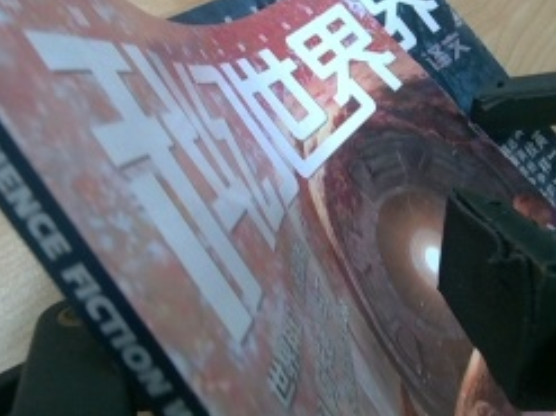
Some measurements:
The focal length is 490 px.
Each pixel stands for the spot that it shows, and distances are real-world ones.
spatial distance the spot at (273,16) to the spot at (365,118): 5 cm
farther from camera (the spot at (516,331) vs the spot at (512,43)): the spot at (512,43)
the spot at (363,61) z distance from camera: 19 cm
the spot at (365,118) depth value: 18 cm
the spot at (273,16) distance from viewpoint: 18 cm
